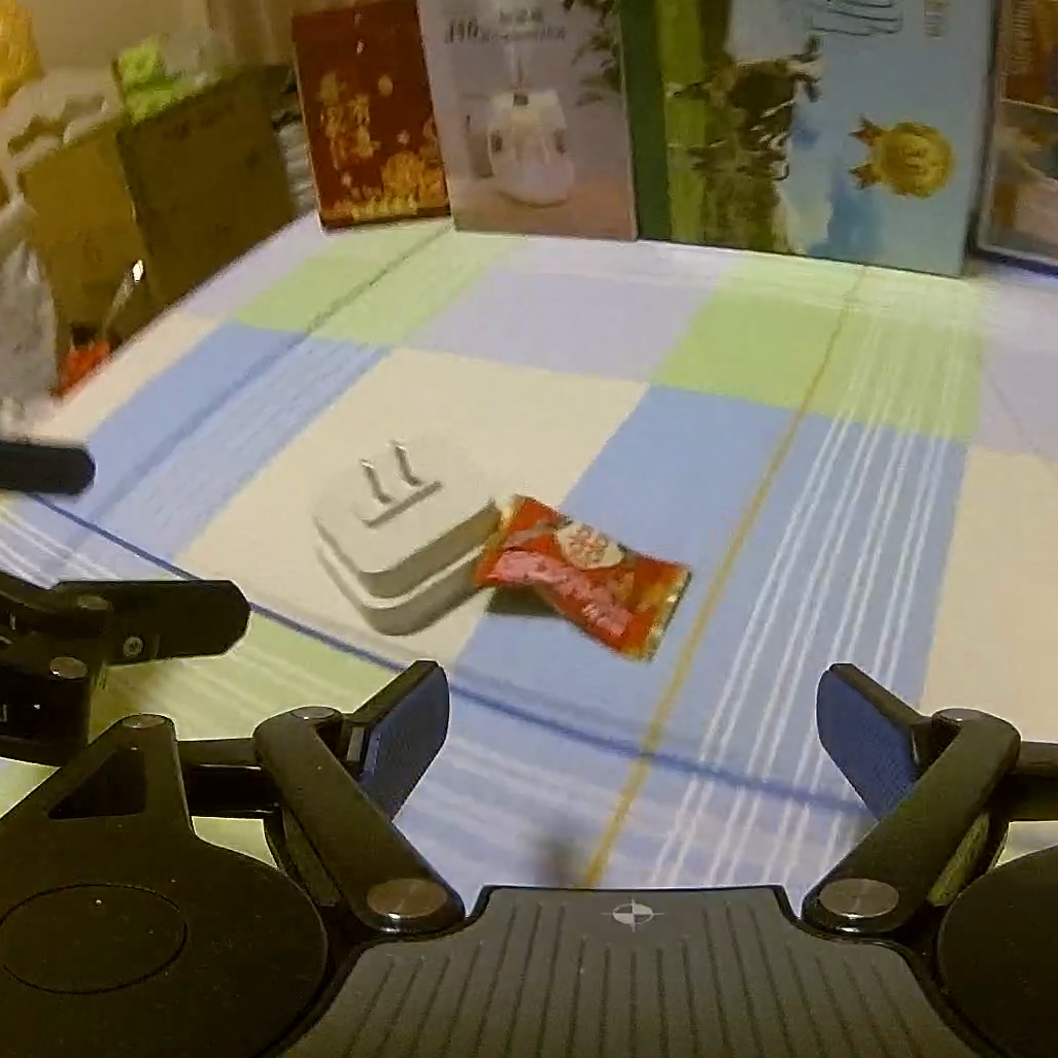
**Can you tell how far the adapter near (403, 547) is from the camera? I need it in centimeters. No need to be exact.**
25cm

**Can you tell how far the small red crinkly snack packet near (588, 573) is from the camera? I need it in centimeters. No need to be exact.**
25cm

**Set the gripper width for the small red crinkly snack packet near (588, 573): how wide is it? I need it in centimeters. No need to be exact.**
3cm

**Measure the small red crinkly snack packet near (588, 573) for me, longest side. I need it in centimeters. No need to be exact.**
7cm

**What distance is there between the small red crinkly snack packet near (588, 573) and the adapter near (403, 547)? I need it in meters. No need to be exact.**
0.06m

